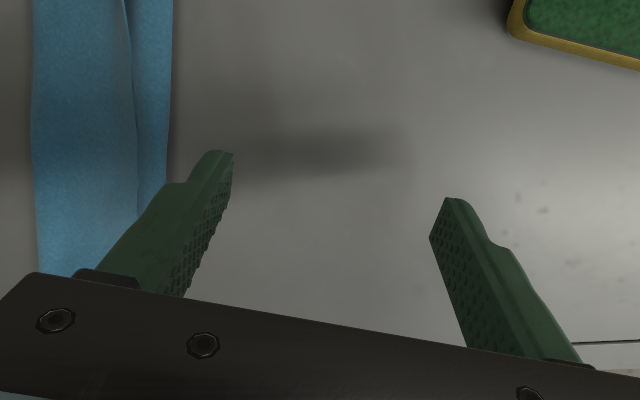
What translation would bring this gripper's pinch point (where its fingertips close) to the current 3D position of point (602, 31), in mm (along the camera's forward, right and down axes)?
(-1, 102, -63)

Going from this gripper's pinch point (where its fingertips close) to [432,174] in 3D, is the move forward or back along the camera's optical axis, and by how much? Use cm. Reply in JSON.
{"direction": "forward", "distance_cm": 5.5}

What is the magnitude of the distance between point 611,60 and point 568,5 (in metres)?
0.04

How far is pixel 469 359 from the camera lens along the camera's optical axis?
6.5cm

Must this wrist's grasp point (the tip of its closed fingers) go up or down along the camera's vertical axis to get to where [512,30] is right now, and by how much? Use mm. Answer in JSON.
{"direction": "up", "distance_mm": 75}

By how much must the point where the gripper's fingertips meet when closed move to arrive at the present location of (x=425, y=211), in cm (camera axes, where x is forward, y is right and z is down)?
(6.1, 5.1, 0.7)

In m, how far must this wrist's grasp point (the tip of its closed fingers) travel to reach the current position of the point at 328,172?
0.07

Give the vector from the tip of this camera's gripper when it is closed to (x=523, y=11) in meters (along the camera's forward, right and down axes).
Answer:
(0.006, 0.075, -0.074)

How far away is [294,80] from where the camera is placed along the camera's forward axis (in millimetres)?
208

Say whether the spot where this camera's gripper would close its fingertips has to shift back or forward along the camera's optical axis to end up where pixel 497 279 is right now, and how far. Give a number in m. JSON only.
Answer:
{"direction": "back", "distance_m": 0.043}

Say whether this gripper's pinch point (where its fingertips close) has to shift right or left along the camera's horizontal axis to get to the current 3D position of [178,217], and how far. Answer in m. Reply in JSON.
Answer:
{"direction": "left", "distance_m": 0.043}

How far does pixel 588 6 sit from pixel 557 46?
25 millimetres

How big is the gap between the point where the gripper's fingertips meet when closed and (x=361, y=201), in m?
0.07

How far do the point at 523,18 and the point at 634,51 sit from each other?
0.139 feet

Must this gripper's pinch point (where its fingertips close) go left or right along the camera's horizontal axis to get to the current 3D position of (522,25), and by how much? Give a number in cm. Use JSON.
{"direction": "right", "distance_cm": 7.8}

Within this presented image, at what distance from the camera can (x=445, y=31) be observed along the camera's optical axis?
0.622 ft

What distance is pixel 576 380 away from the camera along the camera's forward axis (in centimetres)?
6.6

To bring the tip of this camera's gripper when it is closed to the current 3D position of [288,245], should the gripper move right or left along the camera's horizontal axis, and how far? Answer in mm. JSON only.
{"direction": "left", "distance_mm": 25}

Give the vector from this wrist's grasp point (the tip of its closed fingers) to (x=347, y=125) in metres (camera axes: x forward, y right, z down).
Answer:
(0.056, 0.008, -0.038)

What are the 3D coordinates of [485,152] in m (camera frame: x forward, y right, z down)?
(0.201, 0.084, -0.024)
